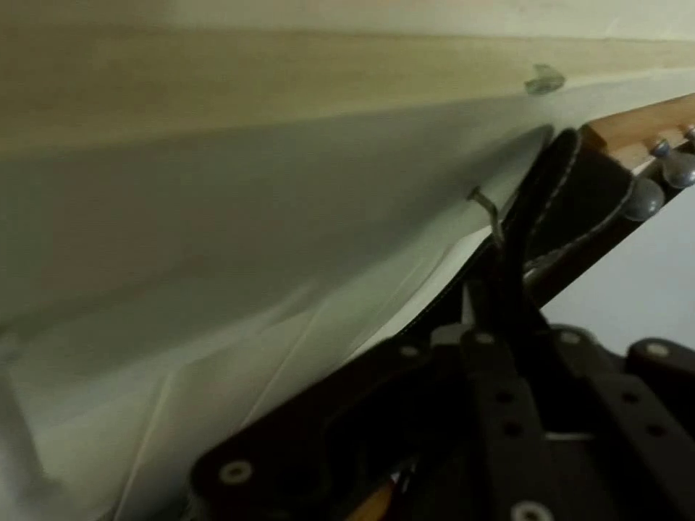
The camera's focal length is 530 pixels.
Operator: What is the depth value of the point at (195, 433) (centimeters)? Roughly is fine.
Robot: 30 centimeters
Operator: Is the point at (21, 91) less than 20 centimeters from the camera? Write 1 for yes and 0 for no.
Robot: 1
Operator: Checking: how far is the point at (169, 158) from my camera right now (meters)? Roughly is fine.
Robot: 0.08 meters
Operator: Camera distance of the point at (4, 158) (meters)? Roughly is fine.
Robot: 0.06 meters
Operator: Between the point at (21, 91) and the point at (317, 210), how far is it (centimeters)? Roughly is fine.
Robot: 7 centimeters
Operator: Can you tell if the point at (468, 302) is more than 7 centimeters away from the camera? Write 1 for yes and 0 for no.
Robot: 1
